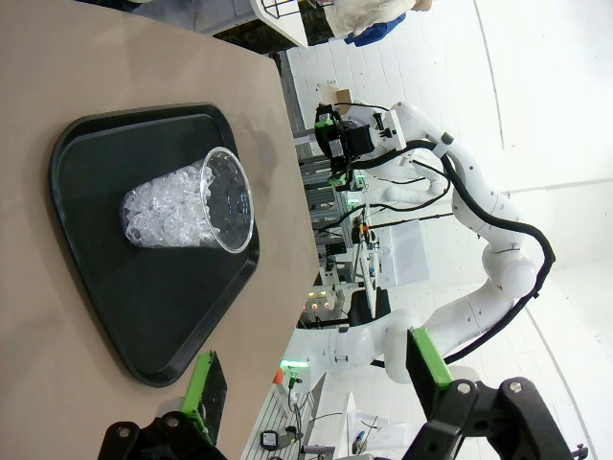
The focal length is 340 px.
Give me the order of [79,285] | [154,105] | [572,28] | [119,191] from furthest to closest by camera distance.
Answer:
1. [572,28]
2. [154,105]
3. [119,191]
4. [79,285]

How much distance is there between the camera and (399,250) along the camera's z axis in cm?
257.0

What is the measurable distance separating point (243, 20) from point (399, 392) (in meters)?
2.968

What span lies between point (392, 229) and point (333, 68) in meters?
2.293

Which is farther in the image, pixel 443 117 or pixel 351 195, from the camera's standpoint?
pixel 443 117

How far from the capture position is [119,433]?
0.084 metres

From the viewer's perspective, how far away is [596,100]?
2942 mm

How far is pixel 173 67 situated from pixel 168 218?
9.56 inches

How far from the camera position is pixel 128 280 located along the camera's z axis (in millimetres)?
295

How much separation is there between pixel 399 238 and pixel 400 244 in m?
0.076

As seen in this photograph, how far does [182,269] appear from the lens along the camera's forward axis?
0.381 m

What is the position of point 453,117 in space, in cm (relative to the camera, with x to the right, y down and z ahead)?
(163.1, -155.1, 363.2)

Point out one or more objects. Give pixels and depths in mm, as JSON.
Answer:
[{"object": "iced cup", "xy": [182, 206], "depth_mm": 264}]

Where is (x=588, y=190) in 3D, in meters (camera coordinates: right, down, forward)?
(3.478, -0.754, 3.357)

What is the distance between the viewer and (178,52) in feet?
1.271

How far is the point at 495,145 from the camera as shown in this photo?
3578mm

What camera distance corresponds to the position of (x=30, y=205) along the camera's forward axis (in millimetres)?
195

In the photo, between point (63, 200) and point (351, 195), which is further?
point (351, 195)
